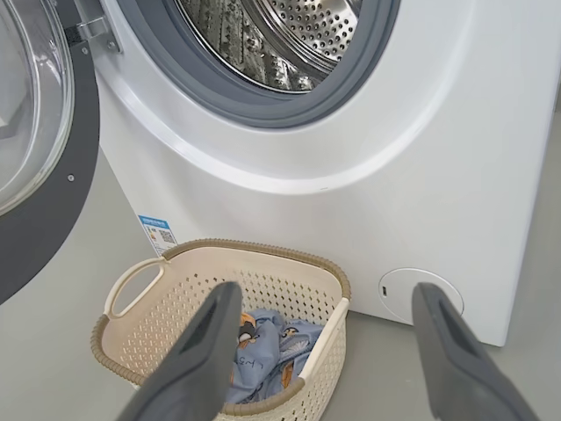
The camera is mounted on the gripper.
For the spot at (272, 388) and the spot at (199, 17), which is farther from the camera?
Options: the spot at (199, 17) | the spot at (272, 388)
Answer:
the spot at (199, 17)
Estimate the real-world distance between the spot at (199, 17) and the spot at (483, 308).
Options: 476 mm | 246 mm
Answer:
476 mm
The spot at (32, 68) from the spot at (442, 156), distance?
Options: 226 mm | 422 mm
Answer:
422 mm
